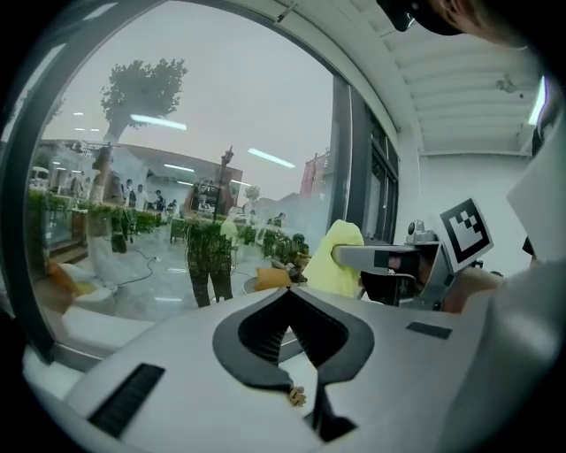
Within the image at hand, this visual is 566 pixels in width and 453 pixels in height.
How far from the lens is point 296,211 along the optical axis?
863 millimetres

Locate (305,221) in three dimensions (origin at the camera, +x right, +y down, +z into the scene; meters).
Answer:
(0.141, -0.012, 0.895)

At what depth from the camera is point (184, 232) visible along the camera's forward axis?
0.541 m

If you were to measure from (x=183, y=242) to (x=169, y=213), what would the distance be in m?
0.151

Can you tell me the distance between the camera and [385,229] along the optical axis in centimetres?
130.0

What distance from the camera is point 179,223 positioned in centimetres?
52.8

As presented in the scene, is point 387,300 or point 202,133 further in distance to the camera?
point 202,133

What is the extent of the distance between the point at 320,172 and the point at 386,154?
2.557ft

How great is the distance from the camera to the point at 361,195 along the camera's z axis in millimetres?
785

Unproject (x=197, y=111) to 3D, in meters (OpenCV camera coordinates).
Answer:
(-0.446, -0.572, 0.489)

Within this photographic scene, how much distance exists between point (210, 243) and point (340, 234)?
62.2cm

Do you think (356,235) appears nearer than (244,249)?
Yes

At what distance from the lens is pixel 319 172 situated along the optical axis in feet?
3.066

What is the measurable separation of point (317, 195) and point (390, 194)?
1.068 metres

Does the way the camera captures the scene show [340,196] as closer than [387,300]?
No

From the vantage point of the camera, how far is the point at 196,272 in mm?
579

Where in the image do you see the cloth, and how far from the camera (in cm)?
(325, 267), 17.3 cm

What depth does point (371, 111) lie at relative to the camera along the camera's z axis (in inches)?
30.42

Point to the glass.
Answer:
(176, 176)
